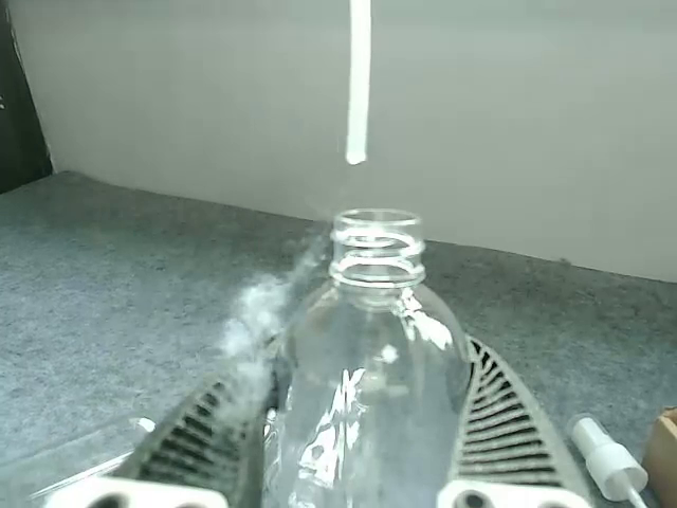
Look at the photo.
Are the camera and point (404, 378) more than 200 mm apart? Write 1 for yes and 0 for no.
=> 0
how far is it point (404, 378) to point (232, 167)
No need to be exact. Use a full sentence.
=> The vector from point (404, 378) to point (232, 167) has a length of 520 mm.
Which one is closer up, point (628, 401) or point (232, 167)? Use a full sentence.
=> Between point (628, 401) and point (232, 167), the one that comes first in depth is point (628, 401).
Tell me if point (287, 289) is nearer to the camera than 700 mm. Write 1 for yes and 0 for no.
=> 1
